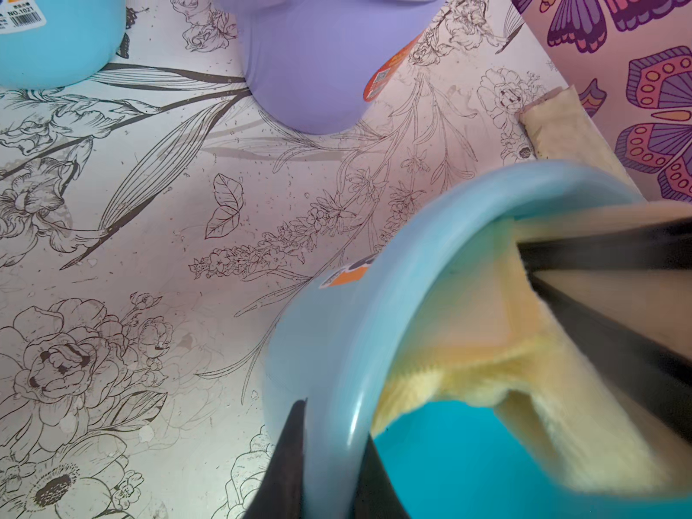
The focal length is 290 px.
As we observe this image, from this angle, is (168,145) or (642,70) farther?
(642,70)

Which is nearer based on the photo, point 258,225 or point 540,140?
point 258,225

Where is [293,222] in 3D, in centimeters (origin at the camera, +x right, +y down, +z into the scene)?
(-5.7, -3.7, 30.3)

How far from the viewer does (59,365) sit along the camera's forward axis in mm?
219

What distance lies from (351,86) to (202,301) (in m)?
0.23

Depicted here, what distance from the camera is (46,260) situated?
0.752ft

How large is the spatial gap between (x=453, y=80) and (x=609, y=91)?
11.44 inches

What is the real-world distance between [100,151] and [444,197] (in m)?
0.32

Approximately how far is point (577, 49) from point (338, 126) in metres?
0.47

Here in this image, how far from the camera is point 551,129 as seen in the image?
444mm

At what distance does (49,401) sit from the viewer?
0.21 meters

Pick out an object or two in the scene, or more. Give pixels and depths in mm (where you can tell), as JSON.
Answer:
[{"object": "lavender bucket", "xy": [309, 67], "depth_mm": 235}, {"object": "pale-yellow cloth", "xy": [488, 367]}]

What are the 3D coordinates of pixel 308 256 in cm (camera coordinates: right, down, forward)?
(-4.1, -0.3, 30.1)

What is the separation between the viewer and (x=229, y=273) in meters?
0.27

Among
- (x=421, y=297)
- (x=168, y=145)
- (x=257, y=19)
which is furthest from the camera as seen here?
(x=168, y=145)

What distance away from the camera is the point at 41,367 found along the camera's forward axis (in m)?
0.21

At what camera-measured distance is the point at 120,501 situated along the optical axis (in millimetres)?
215

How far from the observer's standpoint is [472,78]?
435 millimetres
